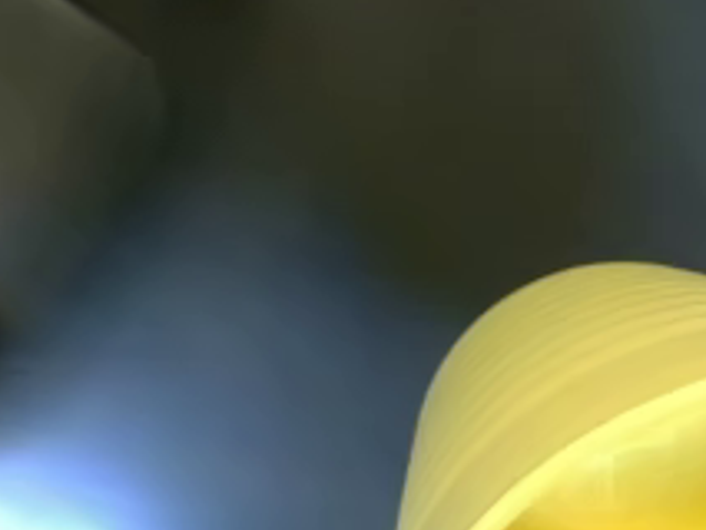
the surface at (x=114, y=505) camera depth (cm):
22
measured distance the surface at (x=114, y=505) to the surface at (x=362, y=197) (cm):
8
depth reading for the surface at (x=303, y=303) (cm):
22
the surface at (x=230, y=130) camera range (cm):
22
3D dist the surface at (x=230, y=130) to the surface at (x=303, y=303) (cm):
4
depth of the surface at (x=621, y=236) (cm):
24
